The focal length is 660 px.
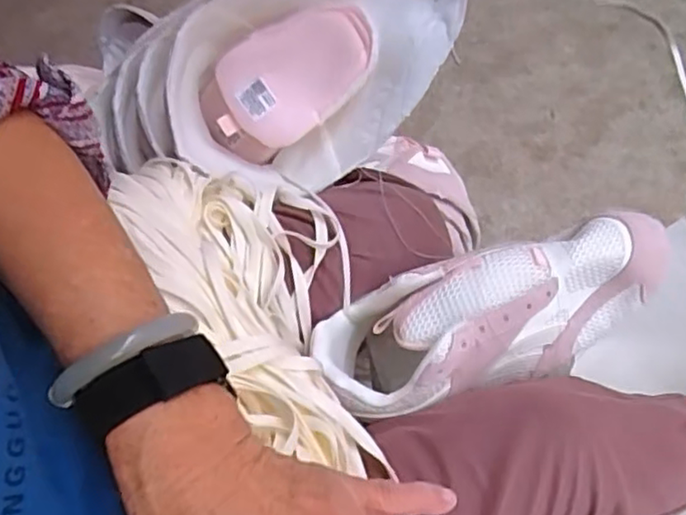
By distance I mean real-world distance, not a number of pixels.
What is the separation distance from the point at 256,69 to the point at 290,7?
0.056 metres

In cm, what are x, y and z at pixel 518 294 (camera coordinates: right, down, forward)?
(11.4, 2.4, 42.4)

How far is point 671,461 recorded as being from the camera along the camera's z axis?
0.443 metres

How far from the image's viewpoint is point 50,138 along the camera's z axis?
0.314m

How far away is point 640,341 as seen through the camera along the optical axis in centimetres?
74.1

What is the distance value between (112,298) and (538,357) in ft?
0.939

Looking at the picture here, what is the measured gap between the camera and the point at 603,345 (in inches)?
29.35

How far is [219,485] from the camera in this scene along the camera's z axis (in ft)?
0.881

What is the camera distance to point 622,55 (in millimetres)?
990

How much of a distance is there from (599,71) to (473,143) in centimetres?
23.8

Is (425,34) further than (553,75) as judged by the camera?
No

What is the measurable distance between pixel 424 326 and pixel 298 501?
17.6cm

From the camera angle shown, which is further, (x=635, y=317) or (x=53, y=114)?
(x=635, y=317)

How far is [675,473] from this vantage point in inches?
17.57

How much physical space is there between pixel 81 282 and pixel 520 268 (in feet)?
0.891

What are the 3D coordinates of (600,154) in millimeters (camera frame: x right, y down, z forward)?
(358, -142, 900)

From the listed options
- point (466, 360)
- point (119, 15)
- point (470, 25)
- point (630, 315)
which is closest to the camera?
point (466, 360)

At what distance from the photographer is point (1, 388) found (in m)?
0.296

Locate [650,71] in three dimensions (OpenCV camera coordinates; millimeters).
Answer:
(461, -278, 967)

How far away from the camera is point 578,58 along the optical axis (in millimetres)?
1000

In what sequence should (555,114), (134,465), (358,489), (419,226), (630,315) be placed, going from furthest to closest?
(555,114) → (630,315) → (419,226) → (358,489) → (134,465)

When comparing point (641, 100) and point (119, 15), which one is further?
point (641, 100)

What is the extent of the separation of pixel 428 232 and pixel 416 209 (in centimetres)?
2.2
